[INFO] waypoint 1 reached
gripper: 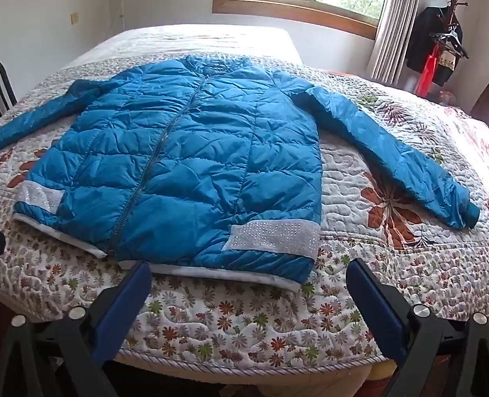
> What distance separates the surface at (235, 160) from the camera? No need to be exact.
About 316 mm.
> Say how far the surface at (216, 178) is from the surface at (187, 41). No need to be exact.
839 mm or so.
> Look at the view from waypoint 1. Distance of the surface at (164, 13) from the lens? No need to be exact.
1527 mm, roughly.
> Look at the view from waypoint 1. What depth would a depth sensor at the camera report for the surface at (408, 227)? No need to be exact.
It's roughly 347 mm from the lens.
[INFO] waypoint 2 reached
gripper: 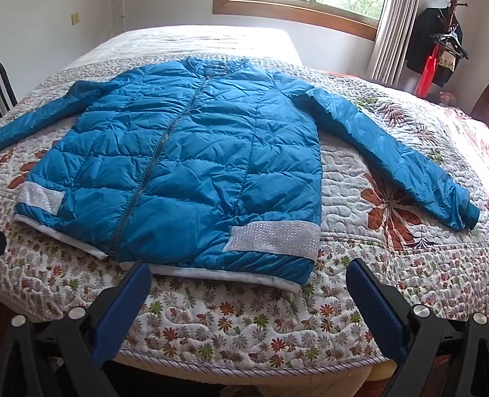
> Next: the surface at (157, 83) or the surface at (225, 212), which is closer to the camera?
The nearer one is the surface at (225, 212).
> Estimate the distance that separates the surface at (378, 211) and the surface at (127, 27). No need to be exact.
Somewhere around 2318 mm.
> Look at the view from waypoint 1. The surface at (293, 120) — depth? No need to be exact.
It's roughly 393 mm from the lens.
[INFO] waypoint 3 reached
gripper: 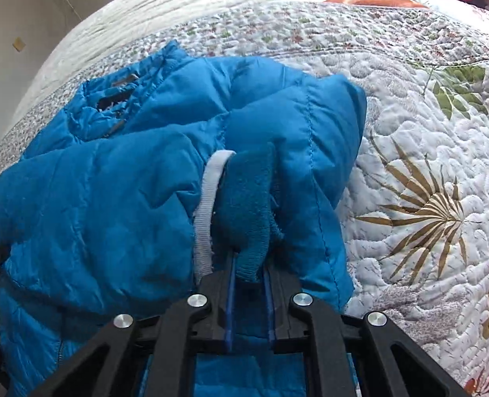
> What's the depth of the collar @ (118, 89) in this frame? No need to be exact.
Roughly 255 mm.
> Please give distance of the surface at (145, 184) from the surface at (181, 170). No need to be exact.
approx 25 mm
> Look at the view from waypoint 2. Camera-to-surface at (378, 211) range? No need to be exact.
Its depth is about 327 mm.
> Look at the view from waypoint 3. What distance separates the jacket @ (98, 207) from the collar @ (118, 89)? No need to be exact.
I'd say 201 mm.
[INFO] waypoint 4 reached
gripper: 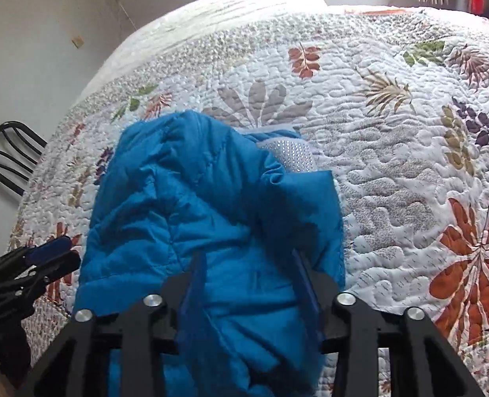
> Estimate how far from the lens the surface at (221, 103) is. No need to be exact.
Roughly 339 mm.
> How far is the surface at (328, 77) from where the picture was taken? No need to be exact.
Somewhere near 292 mm.
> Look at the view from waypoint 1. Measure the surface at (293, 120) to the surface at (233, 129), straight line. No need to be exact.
About 111 mm.
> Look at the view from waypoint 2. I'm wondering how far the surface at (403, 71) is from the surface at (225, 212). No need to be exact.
They're about 2440 mm apart.
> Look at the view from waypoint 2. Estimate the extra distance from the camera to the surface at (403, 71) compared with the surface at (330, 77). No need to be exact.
Approximately 1021 mm.
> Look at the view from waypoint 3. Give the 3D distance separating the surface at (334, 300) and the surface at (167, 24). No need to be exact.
Close to 454 mm.
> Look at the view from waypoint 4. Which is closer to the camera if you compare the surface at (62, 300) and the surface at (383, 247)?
The surface at (383, 247) is closest.
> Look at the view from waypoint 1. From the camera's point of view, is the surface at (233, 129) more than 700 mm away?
No.
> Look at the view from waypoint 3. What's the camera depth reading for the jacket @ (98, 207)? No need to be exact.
Around 133 mm.
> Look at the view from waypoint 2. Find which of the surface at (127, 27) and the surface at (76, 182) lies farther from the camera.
Farther: the surface at (127, 27)
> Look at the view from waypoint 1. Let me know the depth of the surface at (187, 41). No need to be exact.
I'd estimate 822 mm.
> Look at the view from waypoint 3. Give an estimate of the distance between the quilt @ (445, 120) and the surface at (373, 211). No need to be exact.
That's roughly 138 mm.
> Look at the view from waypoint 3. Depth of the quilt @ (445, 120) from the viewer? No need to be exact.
It's roughly 162 mm from the lens.
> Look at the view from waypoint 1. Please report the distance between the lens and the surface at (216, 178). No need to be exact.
293 mm.
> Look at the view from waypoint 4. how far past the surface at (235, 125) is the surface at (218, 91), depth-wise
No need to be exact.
I'd say 55 mm.
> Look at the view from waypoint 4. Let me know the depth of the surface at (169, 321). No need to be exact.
66 mm from the camera.
